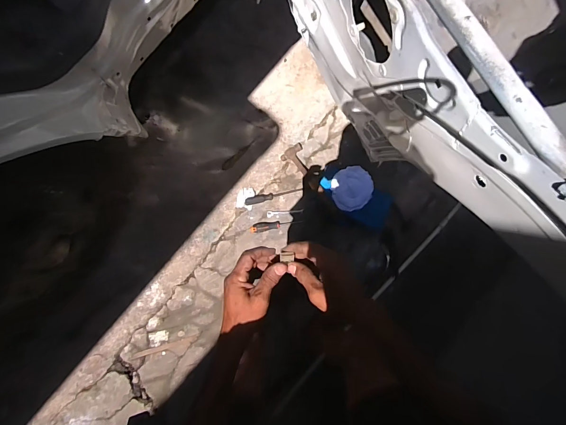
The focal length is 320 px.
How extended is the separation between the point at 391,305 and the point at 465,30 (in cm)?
118.9

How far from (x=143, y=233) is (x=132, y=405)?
23.89 inches

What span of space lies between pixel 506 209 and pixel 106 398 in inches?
52.48

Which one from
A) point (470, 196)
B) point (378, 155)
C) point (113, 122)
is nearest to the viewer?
point (470, 196)

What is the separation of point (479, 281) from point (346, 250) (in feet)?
1.588

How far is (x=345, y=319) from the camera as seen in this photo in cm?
130.1

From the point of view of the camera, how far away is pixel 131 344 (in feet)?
3.810

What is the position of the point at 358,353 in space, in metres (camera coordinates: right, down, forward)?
(0.297, 0.557, 1.278)

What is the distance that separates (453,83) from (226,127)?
103.0 cm

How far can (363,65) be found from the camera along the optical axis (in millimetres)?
465

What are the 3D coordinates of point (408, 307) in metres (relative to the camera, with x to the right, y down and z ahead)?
(0.502, 0.379, 1.296)

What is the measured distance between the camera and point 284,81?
127.8cm

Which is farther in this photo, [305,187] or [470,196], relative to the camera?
[305,187]

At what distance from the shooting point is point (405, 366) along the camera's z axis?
1255 mm

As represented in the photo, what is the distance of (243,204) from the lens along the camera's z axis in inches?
49.22

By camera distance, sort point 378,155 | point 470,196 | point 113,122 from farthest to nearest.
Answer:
point 378,155 > point 113,122 > point 470,196

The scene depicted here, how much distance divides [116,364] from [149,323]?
17.7 centimetres

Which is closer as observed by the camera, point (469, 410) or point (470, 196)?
point (470, 196)

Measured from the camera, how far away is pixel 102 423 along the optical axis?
1.128m

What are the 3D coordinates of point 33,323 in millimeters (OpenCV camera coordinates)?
(-716, 317, 928)

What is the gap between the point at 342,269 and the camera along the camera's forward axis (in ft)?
4.272

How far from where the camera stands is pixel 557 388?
0.905 m

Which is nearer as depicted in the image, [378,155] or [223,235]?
[378,155]
